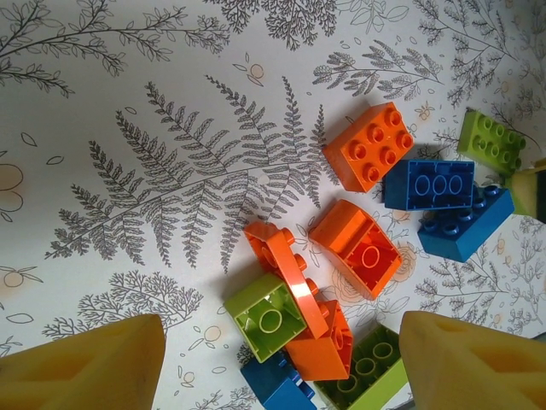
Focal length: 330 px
To point right at the orange brick at (376, 141), the image-frame shift for the gripper is up.
The axial distance from the jaws to the lime brick at (493, 145) is 6.7 inches.
To aim the arm at the lime brick at (493, 145), jog it 6.3 inches right and 0.2 inches up.
Relative to the end effector, the orange brick at (376, 141) falls on the right.
The left/right displacement of the blue brick at (418, 184) relative to the tool tip is 3.6 inches right.
To be level with the orange brick at (376, 141), the gripper must still advance 4.6 inches.
